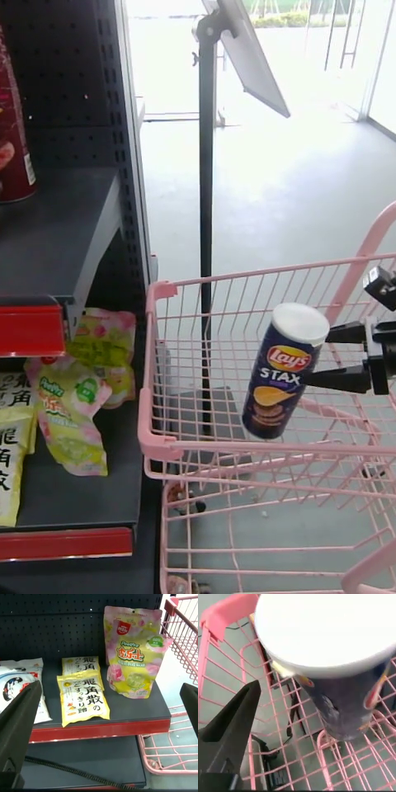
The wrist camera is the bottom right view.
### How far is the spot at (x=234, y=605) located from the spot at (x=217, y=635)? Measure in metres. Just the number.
0.045

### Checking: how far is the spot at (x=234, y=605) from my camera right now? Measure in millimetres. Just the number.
254

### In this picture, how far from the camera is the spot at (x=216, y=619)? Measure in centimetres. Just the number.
26.0

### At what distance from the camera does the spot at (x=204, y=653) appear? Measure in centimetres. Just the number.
22.7

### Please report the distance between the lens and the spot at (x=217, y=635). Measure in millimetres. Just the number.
259

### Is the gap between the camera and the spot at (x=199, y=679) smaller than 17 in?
Yes.

